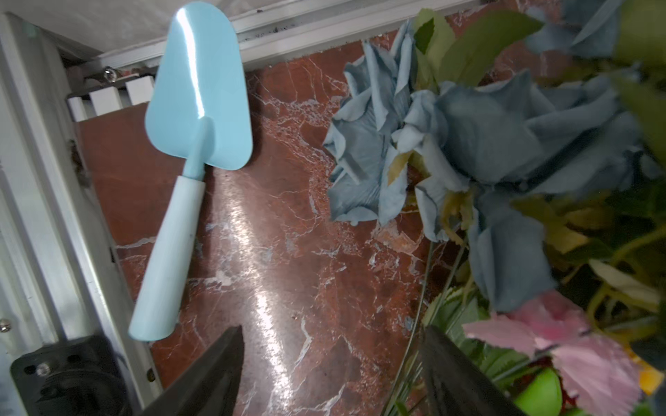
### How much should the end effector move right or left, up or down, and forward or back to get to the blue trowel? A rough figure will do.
left 9 centimetres, then up 7 centimetres, then forward 10 centimetres

